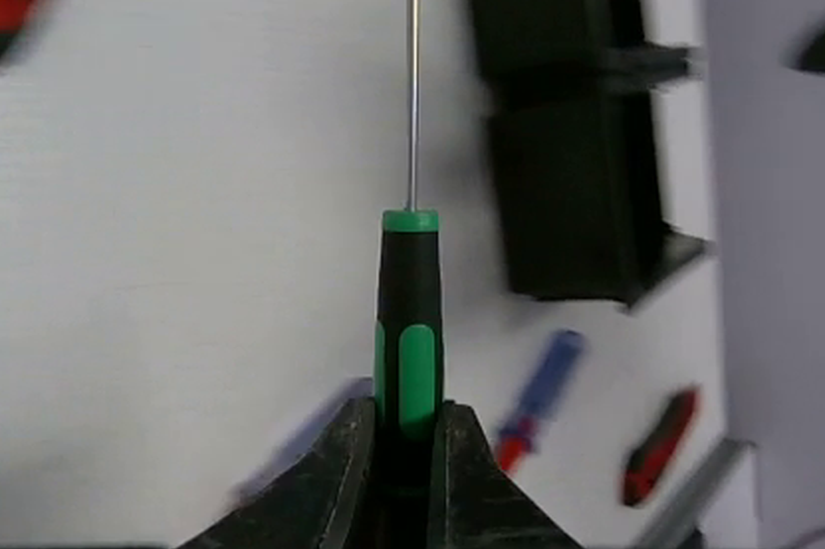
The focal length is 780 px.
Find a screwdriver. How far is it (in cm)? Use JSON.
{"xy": [407, 341], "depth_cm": 13.7}
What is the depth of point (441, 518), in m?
0.089
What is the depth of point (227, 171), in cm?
29.2
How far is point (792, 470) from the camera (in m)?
0.860
